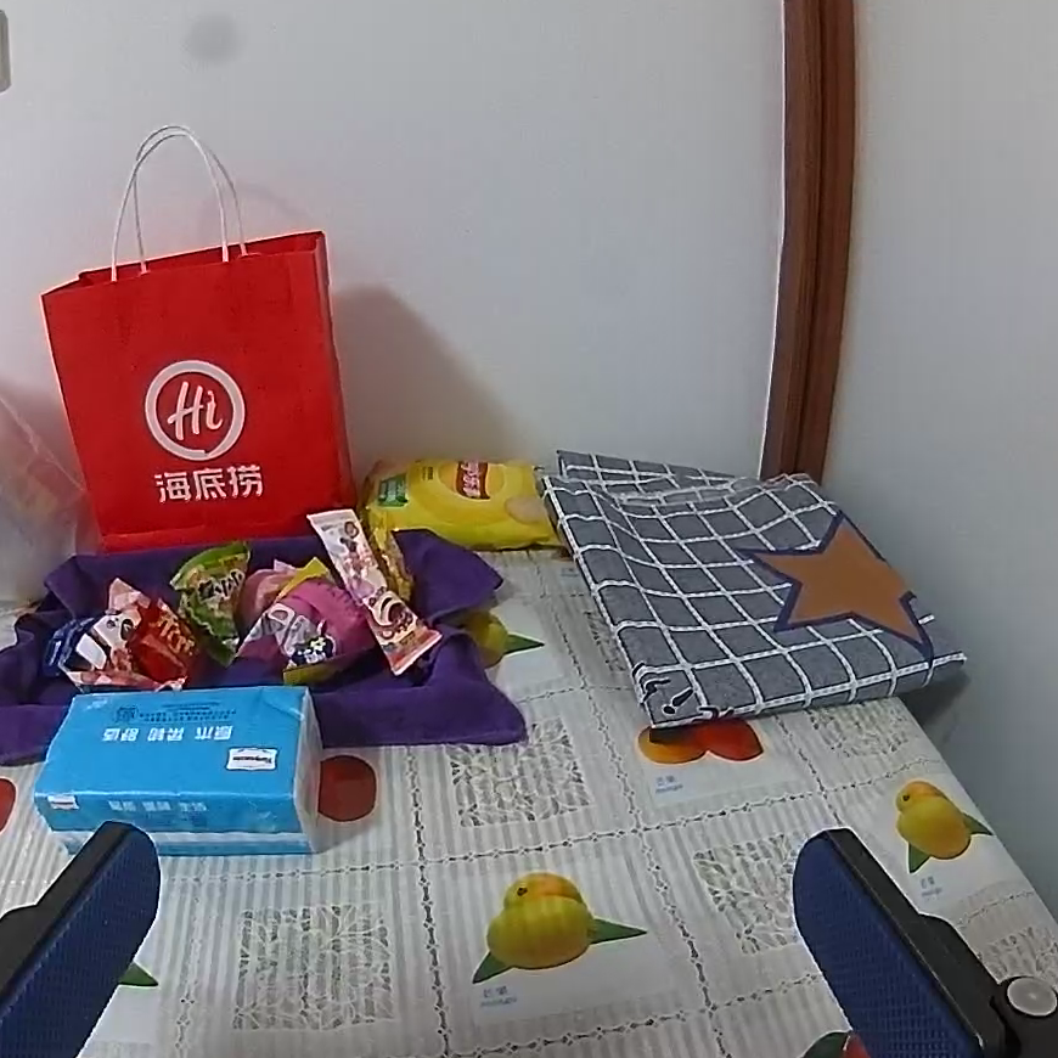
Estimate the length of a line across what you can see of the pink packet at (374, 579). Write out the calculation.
Real size ≈ 12.0 cm
Edge pixels: (335, 510), (419, 659)
Size in the image = √((419 − 335)² + (659 − 510)²) = 171 px
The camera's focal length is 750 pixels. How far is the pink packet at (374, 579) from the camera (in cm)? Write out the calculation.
Distance from the camera = focal length × real size ÷ size in the image = 750 × 12.0 ÷ 171 = 52.6 cm
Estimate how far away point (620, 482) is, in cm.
69.8
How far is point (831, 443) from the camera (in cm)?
70.4
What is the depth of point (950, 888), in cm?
34.0
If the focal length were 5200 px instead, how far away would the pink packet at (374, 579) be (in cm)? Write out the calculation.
Distance from the camera = focal length × real size ÷ size in the image = 5200 × 12.0 ÷ 171 = 364.9 cm
